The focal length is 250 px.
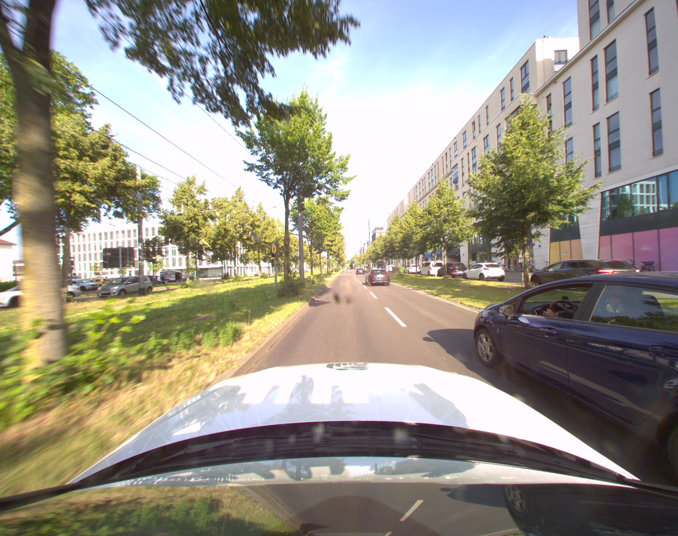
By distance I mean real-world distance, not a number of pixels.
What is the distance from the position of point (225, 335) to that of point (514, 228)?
1446cm

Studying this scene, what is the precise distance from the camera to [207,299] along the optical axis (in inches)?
534

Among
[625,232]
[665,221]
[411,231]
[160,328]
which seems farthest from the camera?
[411,231]

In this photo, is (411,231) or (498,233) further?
(411,231)

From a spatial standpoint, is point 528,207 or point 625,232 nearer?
point 528,207

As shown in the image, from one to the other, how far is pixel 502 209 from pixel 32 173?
14.1 metres

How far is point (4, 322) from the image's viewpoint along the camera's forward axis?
8.90 meters

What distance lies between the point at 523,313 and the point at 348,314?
5.62 metres

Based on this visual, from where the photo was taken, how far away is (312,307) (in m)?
10.1

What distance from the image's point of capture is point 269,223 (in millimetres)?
42227

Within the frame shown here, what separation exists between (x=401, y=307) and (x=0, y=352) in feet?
33.4

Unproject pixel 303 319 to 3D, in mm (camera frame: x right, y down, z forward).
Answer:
(-1221, 1613, 7764)

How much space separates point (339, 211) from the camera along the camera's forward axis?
43.8 feet

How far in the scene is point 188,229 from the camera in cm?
2251

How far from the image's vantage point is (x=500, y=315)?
376 cm

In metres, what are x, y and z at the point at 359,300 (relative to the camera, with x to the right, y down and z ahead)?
(0.74, 1.62, 12.30)

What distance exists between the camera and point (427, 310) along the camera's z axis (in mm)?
9104

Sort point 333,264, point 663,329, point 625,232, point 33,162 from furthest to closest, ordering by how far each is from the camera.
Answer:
1. point 333,264
2. point 625,232
3. point 33,162
4. point 663,329

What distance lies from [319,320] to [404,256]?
25.9 metres

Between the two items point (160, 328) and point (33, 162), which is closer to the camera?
point (33, 162)

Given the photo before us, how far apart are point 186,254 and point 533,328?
25.4 meters

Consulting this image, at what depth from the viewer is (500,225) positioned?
12.2 m

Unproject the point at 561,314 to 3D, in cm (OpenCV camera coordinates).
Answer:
(248, 55, 289)
